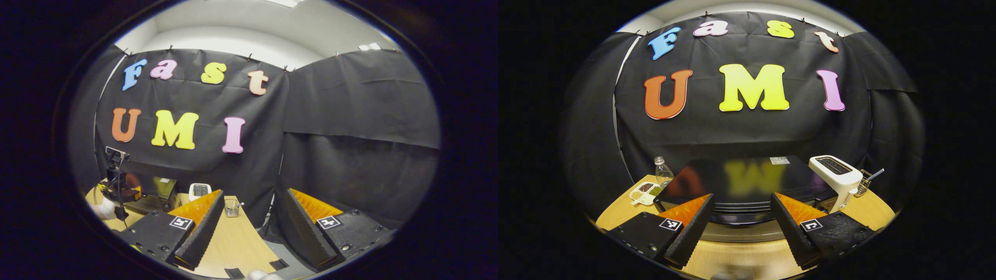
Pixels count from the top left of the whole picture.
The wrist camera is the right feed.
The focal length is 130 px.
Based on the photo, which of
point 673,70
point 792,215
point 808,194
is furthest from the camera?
point 673,70

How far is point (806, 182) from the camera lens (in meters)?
0.193

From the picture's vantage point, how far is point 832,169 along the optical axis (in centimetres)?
28.2

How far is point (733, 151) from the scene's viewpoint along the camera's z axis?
0.540 m

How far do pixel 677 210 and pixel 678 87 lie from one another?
613 mm

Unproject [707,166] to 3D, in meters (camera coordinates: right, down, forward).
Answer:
(-0.090, 0.063, 0.278)

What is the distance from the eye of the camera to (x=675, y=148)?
0.524 metres

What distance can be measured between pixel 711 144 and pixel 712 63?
0.466m

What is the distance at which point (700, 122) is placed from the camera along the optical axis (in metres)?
0.517

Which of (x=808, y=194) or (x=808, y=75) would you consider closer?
(x=808, y=194)

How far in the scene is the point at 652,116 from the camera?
0.485 meters

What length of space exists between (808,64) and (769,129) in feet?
1.642

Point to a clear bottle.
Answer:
[663, 173]

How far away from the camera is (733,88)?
0.510m

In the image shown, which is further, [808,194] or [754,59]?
[754,59]

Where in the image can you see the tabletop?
[747,260]

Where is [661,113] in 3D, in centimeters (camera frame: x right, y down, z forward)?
(-41.5, -15.9, 49.2)

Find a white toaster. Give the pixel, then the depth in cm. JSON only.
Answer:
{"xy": [836, 179], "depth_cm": 23.5}

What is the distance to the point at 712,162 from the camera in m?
0.302

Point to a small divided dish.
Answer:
(645, 191)

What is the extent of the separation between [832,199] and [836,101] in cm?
62.5
